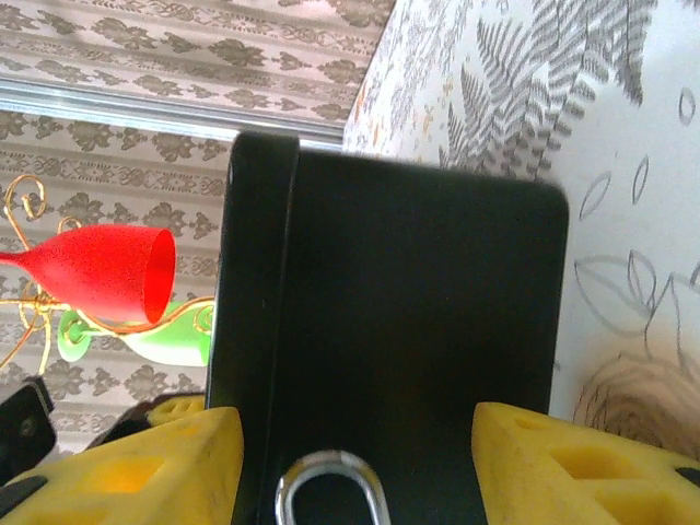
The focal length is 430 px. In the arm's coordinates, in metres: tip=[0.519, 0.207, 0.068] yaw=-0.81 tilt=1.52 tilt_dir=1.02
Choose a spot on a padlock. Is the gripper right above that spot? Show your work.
Padlock: at (326, 462)
Spot straight below the gripper: (573, 442)
Error right in the image ≈ -0.008 m
Error up in the image ≈ -0.004 m
Image right, in the arm's axes = (cos(yaw), sin(yaw)) = (cos(-0.81), sin(-0.81)) = (0.689, -0.724)
Image up, in the arm's axes = (-sin(yaw), cos(yaw)) = (0.724, 0.689)
Move = error right × image right + error up × image up = -0.008 × (0.689, -0.724) + (-0.004) × (0.724, 0.689) = (-0.008, 0.003) m
Goal = tip + move = (0.519, 0.207) + (-0.008, 0.003) = (0.511, 0.210) m
Distance to move = √((-0.008)² + 0.003²) = 0.009 m
Lined up (within 0.02 m)? 0.009 < 0.02, so yes
